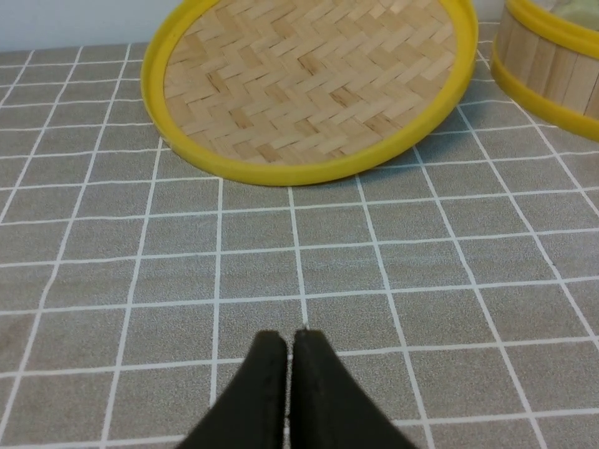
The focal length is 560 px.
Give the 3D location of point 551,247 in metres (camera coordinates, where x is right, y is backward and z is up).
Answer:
(0.148, -0.340, -0.014)

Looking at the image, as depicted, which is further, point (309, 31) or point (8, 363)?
point (309, 31)

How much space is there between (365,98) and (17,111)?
0.289 m

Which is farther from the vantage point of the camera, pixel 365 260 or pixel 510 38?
pixel 510 38

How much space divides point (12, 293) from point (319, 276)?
17.3 cm

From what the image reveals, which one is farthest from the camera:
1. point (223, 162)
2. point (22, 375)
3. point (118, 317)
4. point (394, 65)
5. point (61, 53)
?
point (61, 53)

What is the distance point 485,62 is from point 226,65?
9.29 inches

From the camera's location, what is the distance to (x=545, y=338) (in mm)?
290

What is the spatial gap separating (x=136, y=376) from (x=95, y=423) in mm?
28

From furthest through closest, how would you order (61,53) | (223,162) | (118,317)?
(61,53) → (223,162) → (118,317)

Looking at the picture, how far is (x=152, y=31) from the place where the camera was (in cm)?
57.2

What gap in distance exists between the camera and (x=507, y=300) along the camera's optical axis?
0.308 meters

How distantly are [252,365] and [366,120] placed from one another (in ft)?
1.099

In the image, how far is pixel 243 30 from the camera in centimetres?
49.5

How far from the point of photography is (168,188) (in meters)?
0.387

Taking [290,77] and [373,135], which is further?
[290,77]

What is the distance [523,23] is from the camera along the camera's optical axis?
0.442 meters

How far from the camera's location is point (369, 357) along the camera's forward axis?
0.280 metres

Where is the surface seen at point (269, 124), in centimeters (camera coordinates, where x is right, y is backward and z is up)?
(-2.3, -42.9, 7.6)

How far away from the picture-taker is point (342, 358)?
0.917 ft

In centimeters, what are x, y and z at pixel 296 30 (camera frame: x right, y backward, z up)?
(-0.3, -49.2, 16.9)

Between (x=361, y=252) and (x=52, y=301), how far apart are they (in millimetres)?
178

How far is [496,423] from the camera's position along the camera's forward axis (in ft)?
0.833
